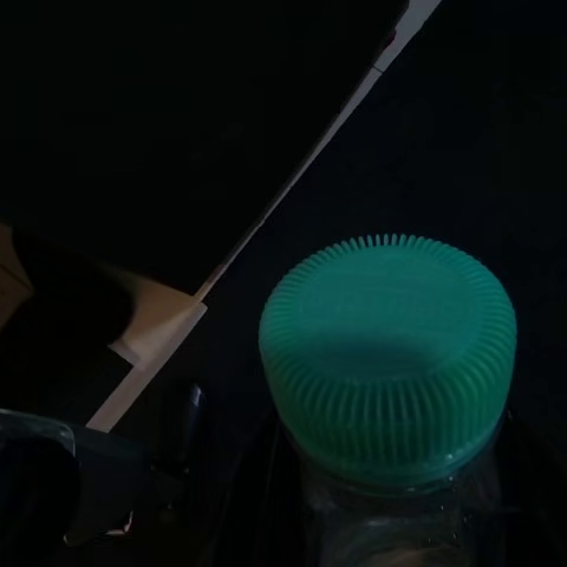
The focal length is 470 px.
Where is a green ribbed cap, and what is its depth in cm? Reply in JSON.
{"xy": [389, 331], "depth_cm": 6.6}
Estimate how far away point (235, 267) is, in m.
0.62
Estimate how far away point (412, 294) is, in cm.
7.0
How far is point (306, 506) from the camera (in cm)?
7.3
